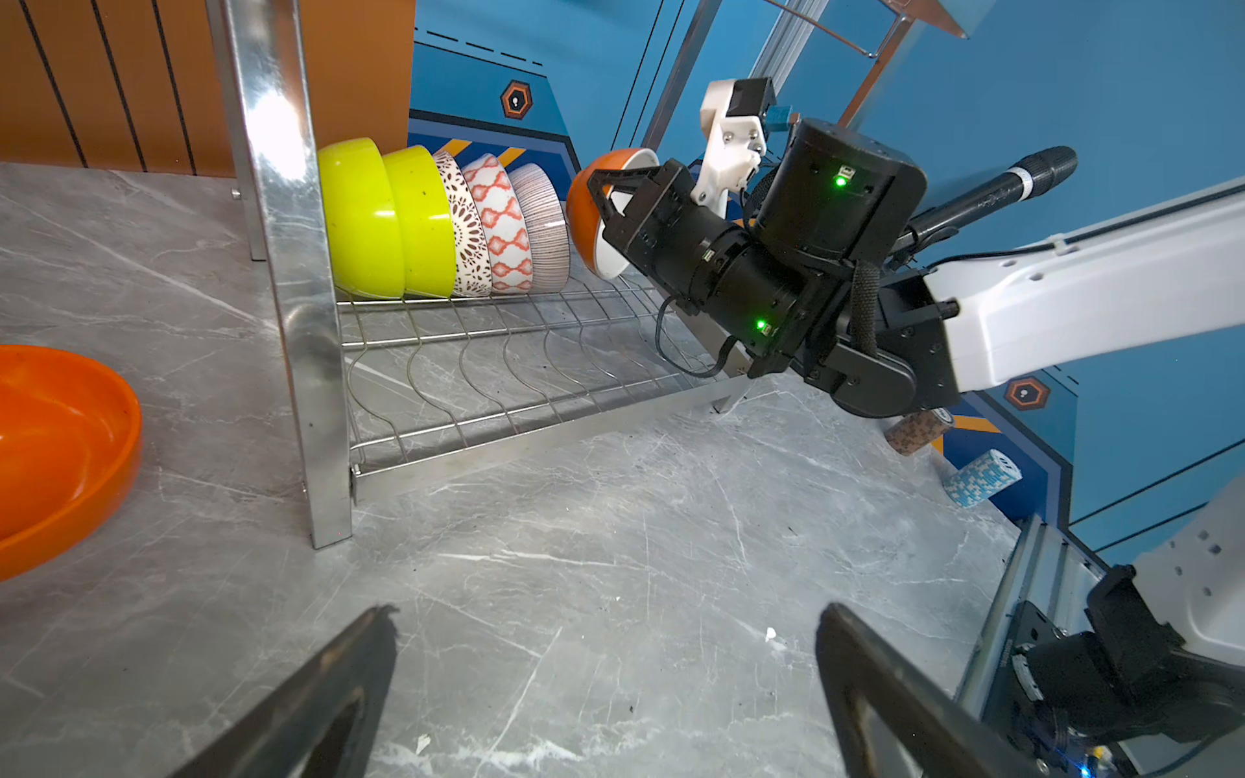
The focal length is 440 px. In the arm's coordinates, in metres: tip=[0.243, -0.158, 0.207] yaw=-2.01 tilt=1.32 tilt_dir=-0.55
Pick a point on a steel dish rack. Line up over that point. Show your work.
Steel dish rack: at (290, 235)
Going straight down, the gripper lands at: (462, 775)
Gap right in the picture ≈ -0.118 m
Gap up in the picture ≈ 0.115 m
Picture right, in the arm's axes = (cos(yaw), sin(yaw)) = (cos(-2.01), sin(-2.01)) = (-0.425, -0.905)
Picture up, in the arm's axes = (-sin(yaw), cos(yaw)) = (0.905, -0.425)
Move = gap right · picture right + gap up · picture up = -0.118 · (-0.425, -0.905) + 0.115 · (0.905, -0.425) = (0.154, 0.058) m
Target = tip + move = (0.243, -0.158) + (0.154, 0.058) = (0.397, -0.100) m
Length of the move = √(0.154² + 0.058²) = 0.165 m
Lined up to begin with (within 0.02 m)? 0.165 ≥ 0.02, so no
